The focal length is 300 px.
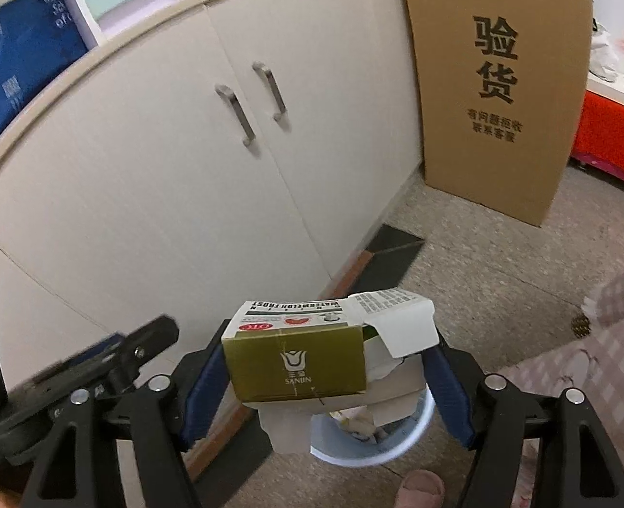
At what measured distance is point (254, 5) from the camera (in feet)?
1.007

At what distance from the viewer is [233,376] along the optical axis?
0.098m

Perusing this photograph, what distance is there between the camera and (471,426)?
58 millimetres

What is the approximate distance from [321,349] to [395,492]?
66.3 centimetres

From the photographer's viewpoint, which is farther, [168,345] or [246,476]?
[246,476]

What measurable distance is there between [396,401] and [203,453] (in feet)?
2.525

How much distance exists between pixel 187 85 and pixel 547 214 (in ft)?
3.361

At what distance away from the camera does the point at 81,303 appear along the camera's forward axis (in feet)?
0.993

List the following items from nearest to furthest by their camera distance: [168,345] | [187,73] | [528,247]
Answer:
[168,345], [187,73], [528,247]

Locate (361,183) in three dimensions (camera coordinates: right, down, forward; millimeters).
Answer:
(119, -170, 705)

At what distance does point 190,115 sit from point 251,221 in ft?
0.682

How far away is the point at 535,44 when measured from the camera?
375 millimetres

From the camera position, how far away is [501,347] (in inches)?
23.71

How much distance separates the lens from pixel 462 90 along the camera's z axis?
60.4 centimetres

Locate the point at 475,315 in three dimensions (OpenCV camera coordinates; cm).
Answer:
(41.6, 16.0, 67.1)

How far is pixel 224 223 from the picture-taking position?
0.449 metres

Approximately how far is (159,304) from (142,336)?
30.7 centimetres

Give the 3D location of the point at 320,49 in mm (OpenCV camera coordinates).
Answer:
(11, -352, 432)

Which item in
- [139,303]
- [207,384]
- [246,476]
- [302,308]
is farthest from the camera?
[246,476]

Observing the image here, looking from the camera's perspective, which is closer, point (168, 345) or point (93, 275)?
point (168, 345)

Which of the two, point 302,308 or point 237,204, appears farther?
point 237,204

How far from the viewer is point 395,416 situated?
4.73 inches

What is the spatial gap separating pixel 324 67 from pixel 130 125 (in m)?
0.347
